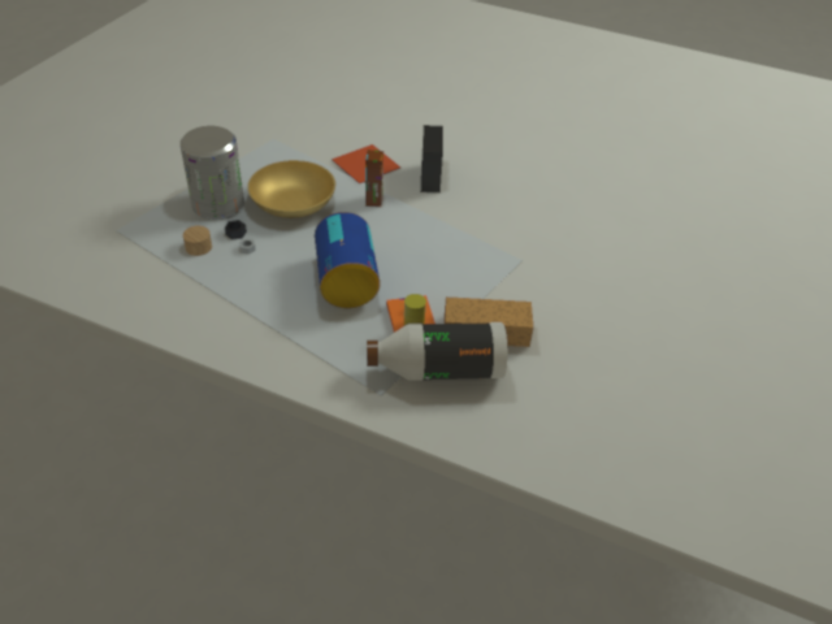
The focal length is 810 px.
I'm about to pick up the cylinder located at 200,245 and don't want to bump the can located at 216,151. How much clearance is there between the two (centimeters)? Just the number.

4.1

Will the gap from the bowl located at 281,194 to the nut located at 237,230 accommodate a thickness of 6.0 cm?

No

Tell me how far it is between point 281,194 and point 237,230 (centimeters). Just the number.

11.0

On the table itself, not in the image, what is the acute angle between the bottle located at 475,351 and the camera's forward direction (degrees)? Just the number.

84

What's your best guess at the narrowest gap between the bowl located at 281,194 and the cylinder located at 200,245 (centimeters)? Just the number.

7.6

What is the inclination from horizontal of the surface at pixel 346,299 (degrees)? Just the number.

90

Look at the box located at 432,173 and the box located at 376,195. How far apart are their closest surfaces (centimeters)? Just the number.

5.7

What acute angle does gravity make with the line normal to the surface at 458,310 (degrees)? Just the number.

0

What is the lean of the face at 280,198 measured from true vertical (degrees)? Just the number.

88

